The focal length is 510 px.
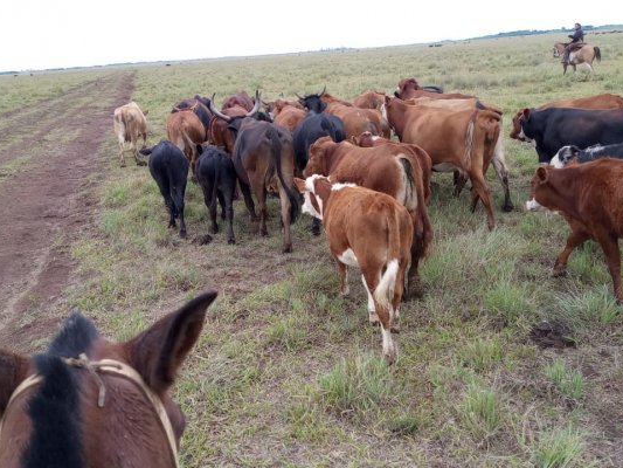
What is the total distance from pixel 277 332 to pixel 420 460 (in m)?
1.88

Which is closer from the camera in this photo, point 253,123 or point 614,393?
point 614,393

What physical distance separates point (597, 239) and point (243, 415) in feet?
12.5

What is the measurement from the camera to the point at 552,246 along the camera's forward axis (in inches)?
247

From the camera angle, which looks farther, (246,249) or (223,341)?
(246,249)

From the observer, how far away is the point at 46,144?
57.4 ft

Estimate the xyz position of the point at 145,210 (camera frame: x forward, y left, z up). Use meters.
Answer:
(8.80, 2.83, 0.41)

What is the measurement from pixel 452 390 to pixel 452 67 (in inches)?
1261

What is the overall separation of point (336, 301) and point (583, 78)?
64.3 feet

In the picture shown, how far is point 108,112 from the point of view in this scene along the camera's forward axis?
27.1m

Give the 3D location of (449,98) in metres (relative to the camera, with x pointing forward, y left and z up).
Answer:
(10.76, -2.93, 2.87)

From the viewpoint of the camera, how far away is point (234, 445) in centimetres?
347

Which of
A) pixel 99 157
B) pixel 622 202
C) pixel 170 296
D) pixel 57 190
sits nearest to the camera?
pixel 622 202

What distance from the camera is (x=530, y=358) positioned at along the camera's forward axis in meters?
4.16

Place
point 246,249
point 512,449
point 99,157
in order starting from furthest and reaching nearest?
point 99,157 → point 246,249 → point 512,449

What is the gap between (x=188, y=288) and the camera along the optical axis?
236 inches

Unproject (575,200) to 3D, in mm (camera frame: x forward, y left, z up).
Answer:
(5241, -2750, 347)

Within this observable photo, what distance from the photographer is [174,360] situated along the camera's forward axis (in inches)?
55.7

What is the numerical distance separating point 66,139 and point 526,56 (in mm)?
32267

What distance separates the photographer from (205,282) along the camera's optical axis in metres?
6.11

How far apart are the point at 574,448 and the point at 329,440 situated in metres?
1.53

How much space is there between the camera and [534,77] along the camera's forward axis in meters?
21.9

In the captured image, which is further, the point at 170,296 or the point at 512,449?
the point at 170,296
